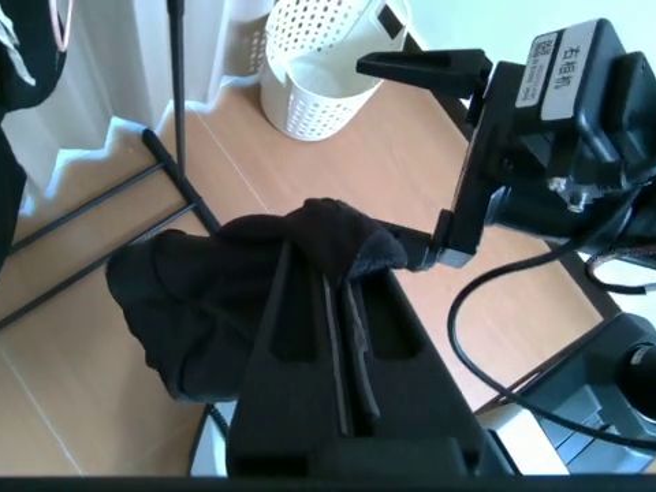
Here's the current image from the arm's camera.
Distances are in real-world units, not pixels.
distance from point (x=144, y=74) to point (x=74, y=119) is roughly 0.2 meters
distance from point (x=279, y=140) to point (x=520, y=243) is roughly 0.9 meters
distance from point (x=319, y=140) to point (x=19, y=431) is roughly 1.2 meters
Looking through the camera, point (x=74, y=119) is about 1.1 meters away.
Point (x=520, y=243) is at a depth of 1.7 meters.
